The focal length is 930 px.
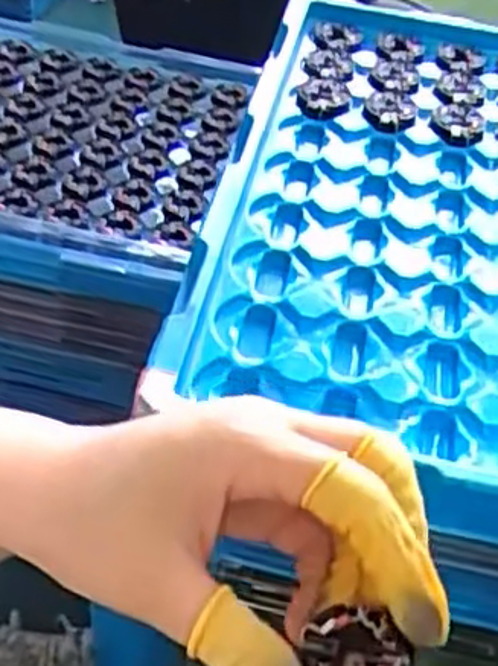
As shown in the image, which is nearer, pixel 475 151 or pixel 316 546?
pixel 316 546

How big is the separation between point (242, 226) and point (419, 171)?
0.110 meters

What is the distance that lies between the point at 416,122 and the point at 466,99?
0.040 meters

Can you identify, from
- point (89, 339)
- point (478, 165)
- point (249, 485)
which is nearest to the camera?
point (249, 485)

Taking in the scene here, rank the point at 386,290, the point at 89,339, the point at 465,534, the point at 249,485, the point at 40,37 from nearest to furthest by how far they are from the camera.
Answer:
1. the point at 249,485
2. the point at 465,534
3. the point at 386,290
4. the point at 89,339
5. the point at 40,37

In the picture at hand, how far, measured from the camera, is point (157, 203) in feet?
2.204

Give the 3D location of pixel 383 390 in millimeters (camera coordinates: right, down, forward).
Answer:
(54, 23, 372)

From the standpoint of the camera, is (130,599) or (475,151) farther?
(475,151)

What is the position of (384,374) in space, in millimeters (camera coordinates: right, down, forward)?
(55, 17, 379)

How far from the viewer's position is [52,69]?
0.783 m

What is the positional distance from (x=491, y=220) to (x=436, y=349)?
0.346 feet

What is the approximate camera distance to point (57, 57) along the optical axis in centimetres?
79.6

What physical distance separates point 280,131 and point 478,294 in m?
0.146

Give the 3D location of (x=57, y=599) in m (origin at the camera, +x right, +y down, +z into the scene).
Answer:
(-0.199, 0.276, 0.983)

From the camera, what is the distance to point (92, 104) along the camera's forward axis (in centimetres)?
75.1

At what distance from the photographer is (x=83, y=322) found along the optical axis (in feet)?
2.170

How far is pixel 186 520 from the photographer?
0.869 ft

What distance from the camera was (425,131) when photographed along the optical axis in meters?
0.514

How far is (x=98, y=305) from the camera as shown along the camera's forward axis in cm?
64.2

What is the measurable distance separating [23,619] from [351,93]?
2.334ft

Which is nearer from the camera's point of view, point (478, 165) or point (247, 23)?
point (478, 165)

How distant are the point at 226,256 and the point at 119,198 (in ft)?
0.884

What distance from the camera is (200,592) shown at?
267mm
